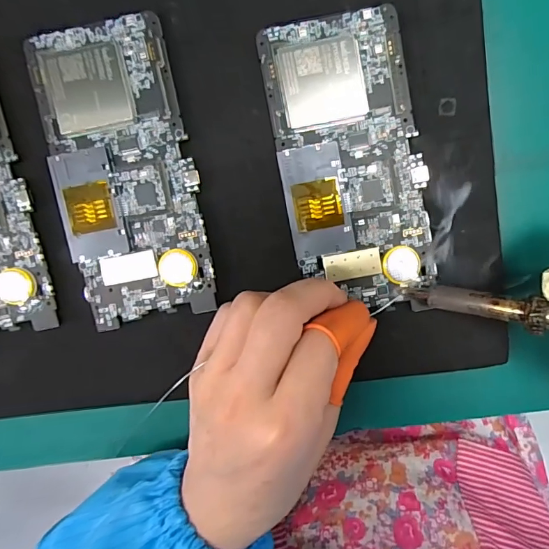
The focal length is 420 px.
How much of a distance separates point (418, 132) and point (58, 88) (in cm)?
18.6

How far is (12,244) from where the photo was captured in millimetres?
241

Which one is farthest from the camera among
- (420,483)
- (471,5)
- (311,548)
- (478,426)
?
(478,426)

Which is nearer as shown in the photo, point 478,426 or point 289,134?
point 289,134

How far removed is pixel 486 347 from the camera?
0.227m

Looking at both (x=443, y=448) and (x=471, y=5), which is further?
(x=443, y=448)

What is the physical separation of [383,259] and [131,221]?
0.444ft

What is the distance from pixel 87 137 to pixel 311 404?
178 millimetres

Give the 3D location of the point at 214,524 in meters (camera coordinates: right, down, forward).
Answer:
(-0.027, 0.116, 0.197)

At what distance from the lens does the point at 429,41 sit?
0.206 meters

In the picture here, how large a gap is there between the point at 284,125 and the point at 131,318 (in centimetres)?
13.3

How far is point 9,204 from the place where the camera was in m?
0.240

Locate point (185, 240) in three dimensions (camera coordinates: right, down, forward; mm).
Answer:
(-47, -18, 231)

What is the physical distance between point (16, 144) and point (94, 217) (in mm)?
57

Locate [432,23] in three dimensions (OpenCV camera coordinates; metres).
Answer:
(0.081, -0.127, 0.205)

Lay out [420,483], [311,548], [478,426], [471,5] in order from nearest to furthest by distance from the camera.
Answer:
[471,5] < [311,548] < [420,483] < [478,426]

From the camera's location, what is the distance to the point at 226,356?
18.0cm

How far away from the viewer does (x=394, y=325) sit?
0.760 feet

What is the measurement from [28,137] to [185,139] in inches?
3.20

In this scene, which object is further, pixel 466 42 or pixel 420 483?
pixel 420 483

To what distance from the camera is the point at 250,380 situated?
6.66 inches

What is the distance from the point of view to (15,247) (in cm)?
24.1

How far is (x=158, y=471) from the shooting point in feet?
0.729
